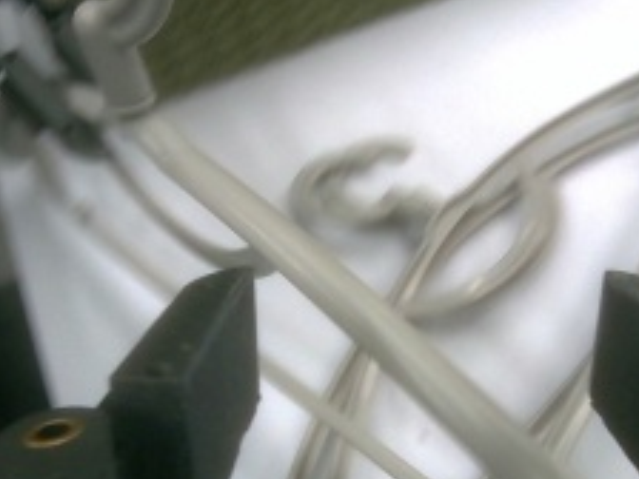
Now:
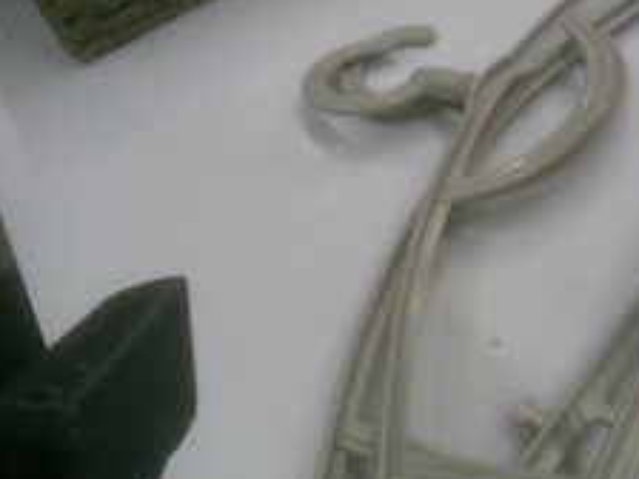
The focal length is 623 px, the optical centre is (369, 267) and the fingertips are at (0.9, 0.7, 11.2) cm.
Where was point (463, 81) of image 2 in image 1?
[427, 208]
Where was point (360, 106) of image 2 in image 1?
[339, 215]
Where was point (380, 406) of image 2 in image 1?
out of view
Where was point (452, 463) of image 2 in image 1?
out of view
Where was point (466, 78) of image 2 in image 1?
[429, 206]
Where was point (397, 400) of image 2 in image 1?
[340, 478]
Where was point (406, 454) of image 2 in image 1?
out of view
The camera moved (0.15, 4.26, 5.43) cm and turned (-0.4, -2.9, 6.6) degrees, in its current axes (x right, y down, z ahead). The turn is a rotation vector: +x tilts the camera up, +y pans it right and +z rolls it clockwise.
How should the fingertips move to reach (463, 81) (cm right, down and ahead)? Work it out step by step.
In image 1: (427, 208)
Lens distortion: small
Corrected for the turn = (427, 208) rotated by (0.4, 2.9, -6.6) degrees = (451, 195)
Shift in y = 195 − 81 = 114 px
Pixels from centre = 195 − 267 = -72 px
Depth = (focal length × move down − pixels from centre × move ahead) / shift = (623 × 4.26 − (-72) × 5.43) / 114 = (2653.98 − (-390.96)) / 114 = 3044.94 / 114 = 26.7 cm
Right of the camera = (x − centre x) × depth / focal length = (463 − 369) × 26.7 / 623 = 4.0 cm
Down from the camera = (y − centre y) × depth / focal length = (81 − 267) × 26.7 / 623 = -8.0 cm
Offset = (right, down, depth) − fingertips = (4.0, -8.0, 26.7) − (0.9, 0.7, 11.2) = (3.1, -8.7, 15.5) cm
Between the fingers? no
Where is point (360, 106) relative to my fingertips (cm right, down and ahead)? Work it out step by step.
In image 1: (339, 215)
Lens distortion: small
Corrected for the turn = (339, 215) rotated by (0.4, 2.9, -6.6) degrees = (364, 213)
Shift in y = 213 − 106 = 107 px
Pixels from centre = 213 − 267 = -54 px
Depth = (focal length × move down − pixels from centre × move ahead) / shift = (623 × 4.26 − (-54) × 5.43) / 107 = (2653.98 − (-293.22)) / 107 = 2947.2 / 107 = 27.5 cm
Right of the camera = (x − centre x) × depth / focal length = (360 − 369) × 27.5 / 623 = -0.4 cm
Down from the camera = (y − centre y) × depth / focal length = (106 − 267) × 27.5 / 623 = -7.1 cm
Offset = (right, down, depth) − fingertips = (-0.4, -7.1, 27.5) − (0.9, 0.7, 11.2) = (-1.3, -7.8, 16.3) cm
Between the fingers? no
